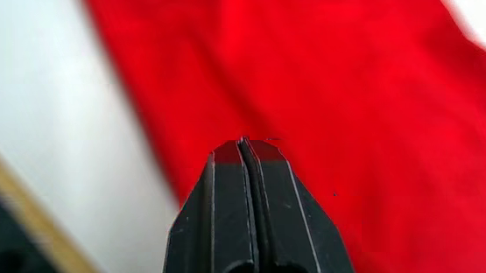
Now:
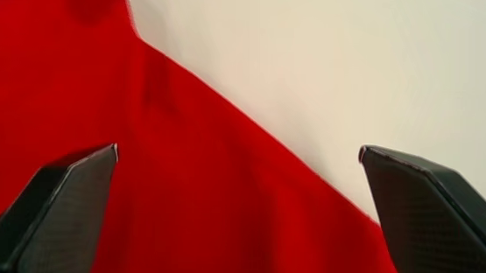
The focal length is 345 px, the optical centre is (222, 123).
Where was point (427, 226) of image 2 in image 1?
on the gripper
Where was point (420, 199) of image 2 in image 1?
on the gripper
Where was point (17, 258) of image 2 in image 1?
on the gripper
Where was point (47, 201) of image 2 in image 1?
on the gripper
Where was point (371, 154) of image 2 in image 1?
on the gripper
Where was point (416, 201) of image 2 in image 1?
on the gripper
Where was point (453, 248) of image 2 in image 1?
on the gripper
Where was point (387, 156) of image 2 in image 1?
on the gripper
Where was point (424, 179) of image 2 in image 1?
on the gripper
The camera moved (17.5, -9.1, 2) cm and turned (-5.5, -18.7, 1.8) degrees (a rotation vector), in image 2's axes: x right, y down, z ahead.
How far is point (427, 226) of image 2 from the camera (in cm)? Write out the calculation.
Match in image 1: it moves with the camera, so can't triangulate
Depth by eye ≈ 6.9 cm
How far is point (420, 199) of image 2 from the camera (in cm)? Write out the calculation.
Match in image 1: it moves with the camera, so can't triangulate
Depth by eye ≈ 7.2 cm
